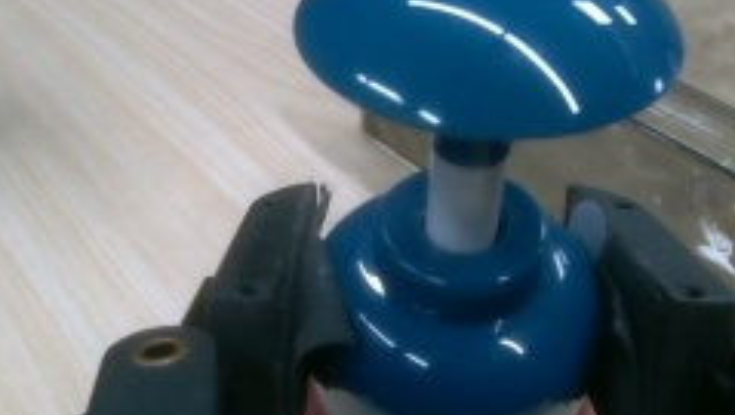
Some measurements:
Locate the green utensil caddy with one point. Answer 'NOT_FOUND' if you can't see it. NOT_FOUND
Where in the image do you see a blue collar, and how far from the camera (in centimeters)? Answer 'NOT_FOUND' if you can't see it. (462,305), 7.7 centimeters
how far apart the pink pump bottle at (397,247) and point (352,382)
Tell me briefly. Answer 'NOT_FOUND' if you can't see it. NOT_FOUND
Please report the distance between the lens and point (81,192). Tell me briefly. Approximately 28.6 centimeters.
